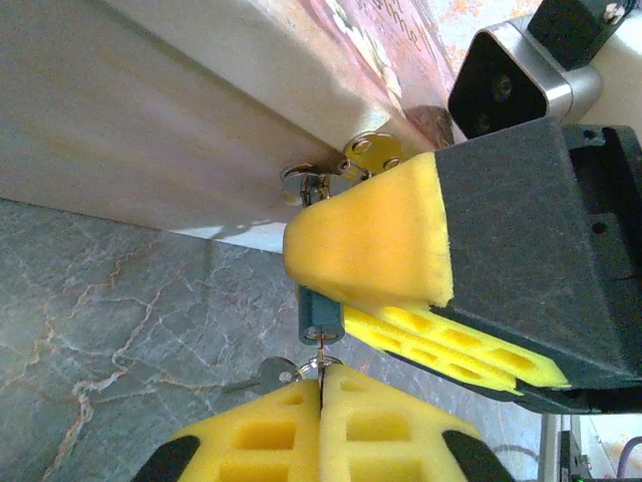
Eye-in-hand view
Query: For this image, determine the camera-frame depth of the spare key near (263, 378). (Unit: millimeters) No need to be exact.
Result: 146
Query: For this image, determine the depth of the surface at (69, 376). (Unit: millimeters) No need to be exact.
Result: 98
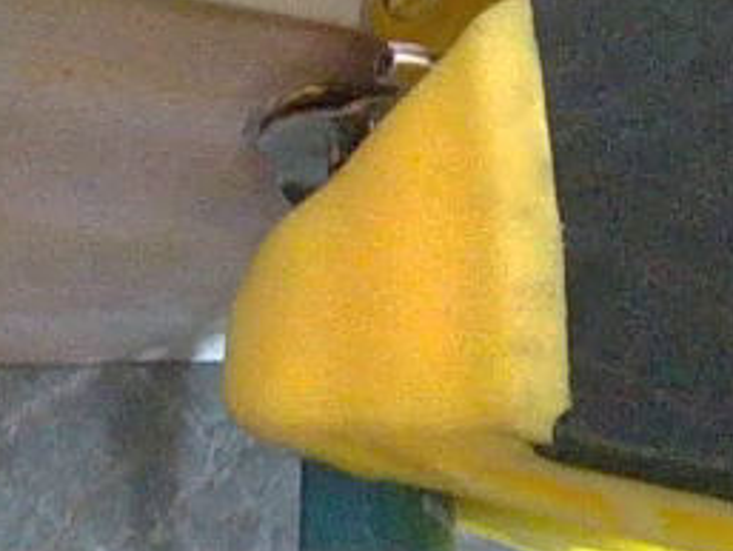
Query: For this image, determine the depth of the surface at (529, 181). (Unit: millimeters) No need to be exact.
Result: 69
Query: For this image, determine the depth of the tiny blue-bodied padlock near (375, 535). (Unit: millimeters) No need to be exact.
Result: 90
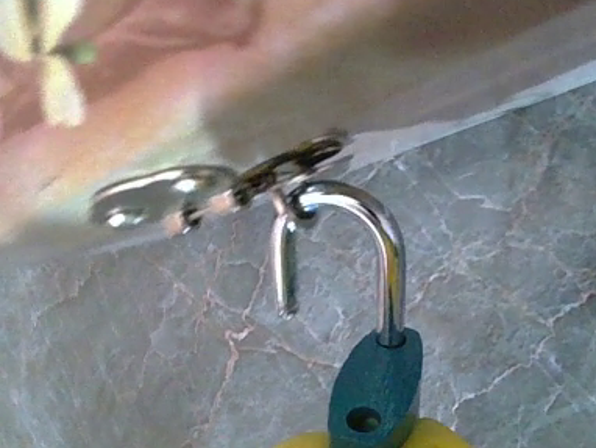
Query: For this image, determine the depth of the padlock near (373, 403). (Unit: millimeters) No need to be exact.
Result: 82
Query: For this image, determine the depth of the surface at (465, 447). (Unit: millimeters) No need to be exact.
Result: 81
